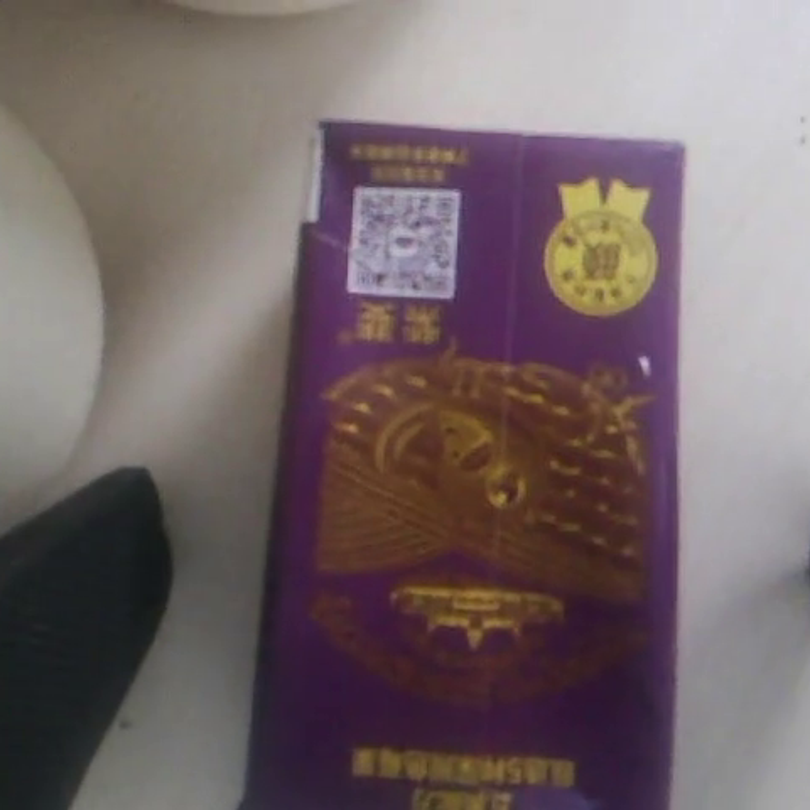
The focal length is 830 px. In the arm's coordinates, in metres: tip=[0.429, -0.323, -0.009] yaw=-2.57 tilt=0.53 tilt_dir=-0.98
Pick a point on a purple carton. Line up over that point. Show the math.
Purple carton: pixel (486, 456)
Where the gripper would land: (502, 588)
Error right in the image: about -0.002 m
Error up in the image: about 0.017 m
Image right, in the arm's axes = (cos(yaw), sin(yaw)) = (cos(-2.57), sin(-2.57)) = (-0.841, -0.541)
Image up, in the arm's axes = (-sin(yaw), cos(yaw)) = (0.541, -0.841)
Move = error right * image right + error up * image up = -0.002 * (-0.841, -0.541) + 0.017 * (0.541, -0.841) = (0.011, -0.013) m
Goal = tip + move = (0.429, -0.323) + (0.011, -0.013) = (0.440, -0.336) m
Distance to move = sqrt(0.011^2 + (-0.013)^2) = 0.017 m
Lined up before the move (within 0.02 m)? 0.017 < 0.02, so yes
